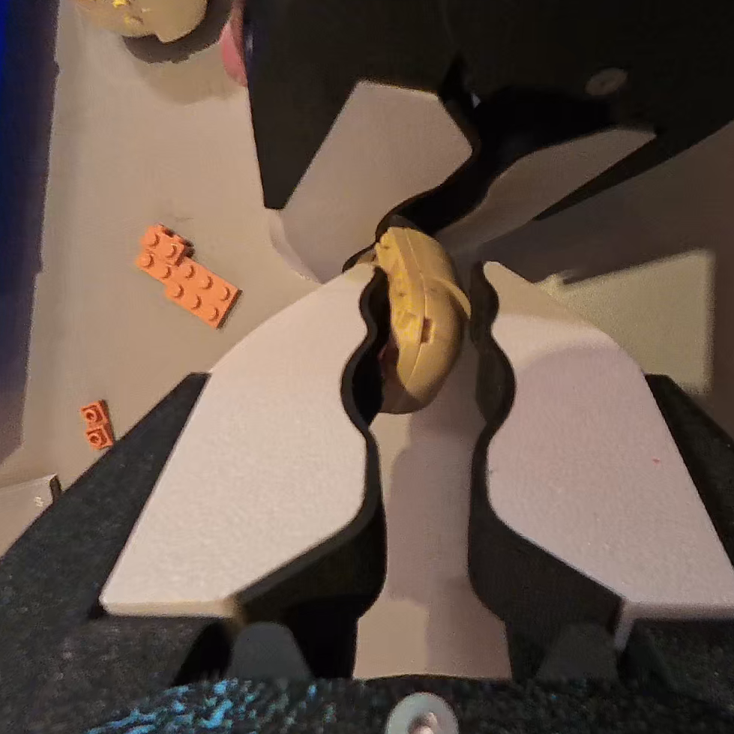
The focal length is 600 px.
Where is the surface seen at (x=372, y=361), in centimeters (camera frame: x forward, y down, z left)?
(10.3, -0.1, -0.2)

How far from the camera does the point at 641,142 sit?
0.108 metres

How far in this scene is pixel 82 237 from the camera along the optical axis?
23.7cm

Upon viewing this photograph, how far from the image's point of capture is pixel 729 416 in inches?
6.87

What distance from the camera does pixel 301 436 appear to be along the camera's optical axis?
0.084 m

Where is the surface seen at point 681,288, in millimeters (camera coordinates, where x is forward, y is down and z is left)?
(177, -24, -99)

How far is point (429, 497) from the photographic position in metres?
0.202

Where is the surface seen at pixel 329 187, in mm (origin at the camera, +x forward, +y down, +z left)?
(110, -33, 6)

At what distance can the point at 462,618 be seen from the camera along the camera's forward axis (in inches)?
7.83

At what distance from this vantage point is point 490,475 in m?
0.076

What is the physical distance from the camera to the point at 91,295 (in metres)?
0.236

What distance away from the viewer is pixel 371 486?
0.077 metres
